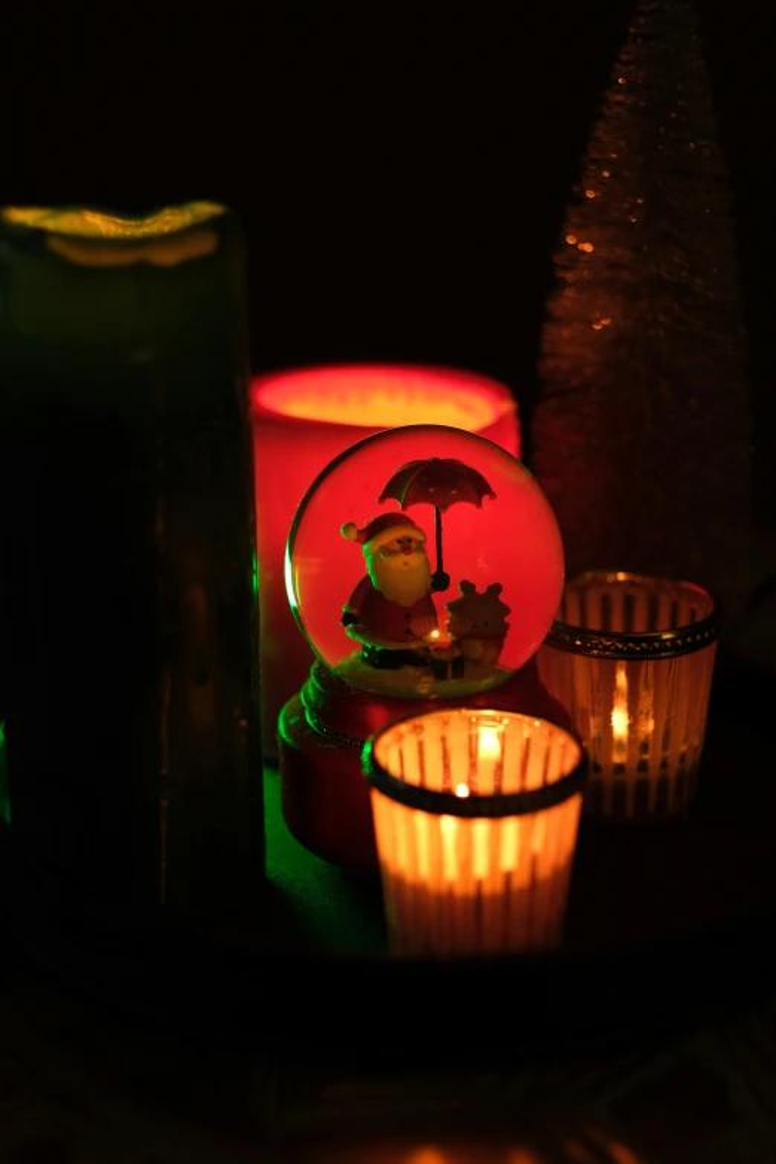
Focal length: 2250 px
Operator: Distance of the miniature umbrella near (437, 494) from the lens?
Robot: 19.8 in
Operator: Hey, how wide's the glowing red candle near (314, 442)?
Robot: 2.7 in
Operator: How do the glowing red candle near (314, 442) and the santa figurine near (391, 593) compare in size? Which is bigger?
Robot: the glowing red candle
Operator: How wide does the hand have to open to take the santa figurine near (391, 593)?
Robot: 0.7 in
Operator: Guess the length of the santa hat near (382, 531).
Robot: 0.7 in
Operator: What depth would a depth sensor at the camera report for the santa figurine near (391, 593)?
Robot: 19.7 in
Operator: What is the distance between the miniature umbrella near (437, 494) and the santa figurine near (391, 593), measured point to point?
Robot: 1.0 in
